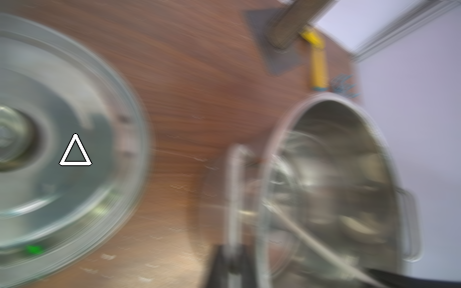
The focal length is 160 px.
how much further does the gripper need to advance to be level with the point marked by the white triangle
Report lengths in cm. 10.7 centimetres
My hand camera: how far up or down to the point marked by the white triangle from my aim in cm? 0.5 centimetres up
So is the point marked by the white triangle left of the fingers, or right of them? left
